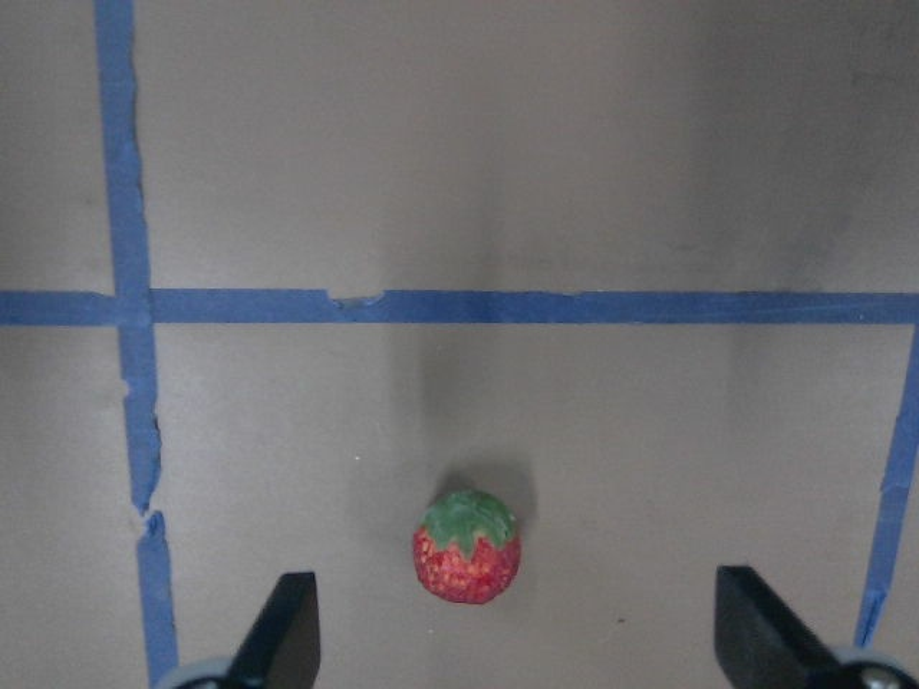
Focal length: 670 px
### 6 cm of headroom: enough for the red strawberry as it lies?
yep

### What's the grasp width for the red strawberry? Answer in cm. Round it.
approximately 3 cm

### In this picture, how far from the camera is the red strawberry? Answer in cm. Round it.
approximately 19 cm

